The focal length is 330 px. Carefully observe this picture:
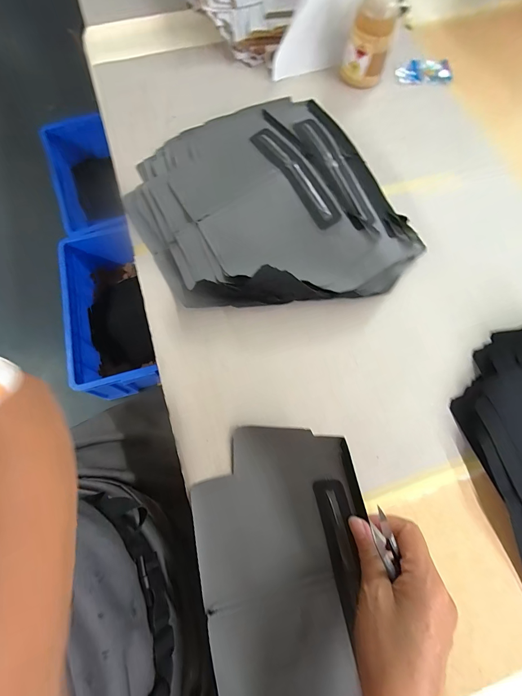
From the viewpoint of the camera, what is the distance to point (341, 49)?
0.517 metres

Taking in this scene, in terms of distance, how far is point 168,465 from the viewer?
45.6cm

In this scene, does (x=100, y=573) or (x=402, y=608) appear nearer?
(x=402, y=608)

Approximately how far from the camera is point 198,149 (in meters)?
0.451

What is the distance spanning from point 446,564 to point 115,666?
287mm

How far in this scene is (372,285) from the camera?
37.5 cm

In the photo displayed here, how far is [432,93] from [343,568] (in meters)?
0.659

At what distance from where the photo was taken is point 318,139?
408mm

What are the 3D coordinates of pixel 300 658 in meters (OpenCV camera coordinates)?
(0.034, 0.268, 0.283)

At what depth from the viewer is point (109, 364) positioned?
1073mm

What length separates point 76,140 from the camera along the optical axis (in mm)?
1203

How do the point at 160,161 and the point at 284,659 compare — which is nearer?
the point at 284,659

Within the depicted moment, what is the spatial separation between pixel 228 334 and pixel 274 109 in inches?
12.66

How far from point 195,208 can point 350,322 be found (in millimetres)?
234

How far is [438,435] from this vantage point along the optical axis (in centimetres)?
34.6

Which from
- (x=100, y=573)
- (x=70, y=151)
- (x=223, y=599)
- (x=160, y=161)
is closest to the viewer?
(x=100, y=573)

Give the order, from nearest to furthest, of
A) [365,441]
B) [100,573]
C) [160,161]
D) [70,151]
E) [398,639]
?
[398,639] → [100,573] → [365,441] → [160,161] → [70,151]

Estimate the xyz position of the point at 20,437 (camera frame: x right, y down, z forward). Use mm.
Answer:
(-150, 56, 204)

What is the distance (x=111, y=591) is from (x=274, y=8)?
2.481 feet

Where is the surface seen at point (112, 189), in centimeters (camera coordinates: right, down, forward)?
(-59.8, -63.9, 131.7)

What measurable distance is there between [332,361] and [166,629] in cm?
29.7

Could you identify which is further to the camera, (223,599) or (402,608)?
(223,599)

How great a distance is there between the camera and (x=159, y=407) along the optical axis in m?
0.504
